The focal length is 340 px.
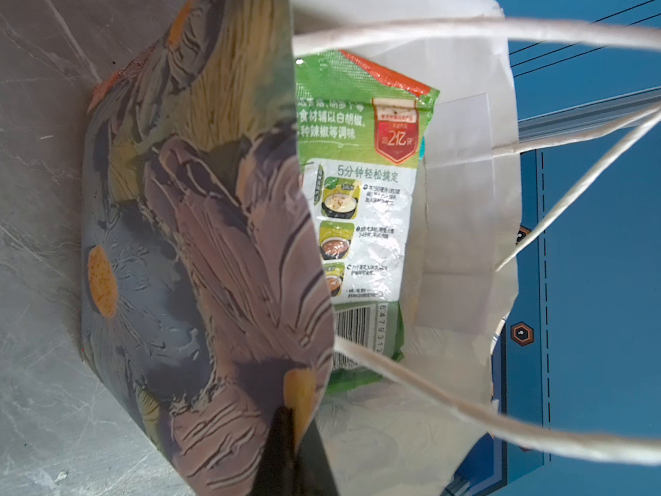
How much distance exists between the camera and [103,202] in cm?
17.7

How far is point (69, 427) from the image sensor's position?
25.0 centimetres

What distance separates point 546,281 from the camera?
2.845ft

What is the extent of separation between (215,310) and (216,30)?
0.08 metres

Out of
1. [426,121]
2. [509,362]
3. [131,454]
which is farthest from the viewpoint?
[509,362]

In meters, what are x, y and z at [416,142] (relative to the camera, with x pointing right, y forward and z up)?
(0.043, 0.178, 0.051)

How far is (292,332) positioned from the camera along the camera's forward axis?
0.282 ft

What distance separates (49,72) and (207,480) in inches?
11.40

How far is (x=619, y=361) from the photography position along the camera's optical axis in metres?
0.76

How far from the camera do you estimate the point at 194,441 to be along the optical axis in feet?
0.41

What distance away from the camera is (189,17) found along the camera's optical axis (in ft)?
0.33

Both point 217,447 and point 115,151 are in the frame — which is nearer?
point 217,447

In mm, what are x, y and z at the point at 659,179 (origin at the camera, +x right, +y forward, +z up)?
(640, 734, 128)

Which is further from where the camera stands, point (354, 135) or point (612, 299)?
point (612, 299)

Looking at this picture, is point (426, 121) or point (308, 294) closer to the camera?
point (308, 294)

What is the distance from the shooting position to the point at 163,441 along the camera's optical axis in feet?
0.46

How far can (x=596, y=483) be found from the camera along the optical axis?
0.76m

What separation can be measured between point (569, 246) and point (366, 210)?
2.768 feet

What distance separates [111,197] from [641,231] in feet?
3.06

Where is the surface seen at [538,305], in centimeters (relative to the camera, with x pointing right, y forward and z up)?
(48.9, 87.5, -12.5)

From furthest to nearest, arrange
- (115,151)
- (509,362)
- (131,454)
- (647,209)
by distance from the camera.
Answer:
(509,362), (647,209), (131,454), (115,151)

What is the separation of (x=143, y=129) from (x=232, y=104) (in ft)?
0.21

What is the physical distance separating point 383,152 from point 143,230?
0.12m
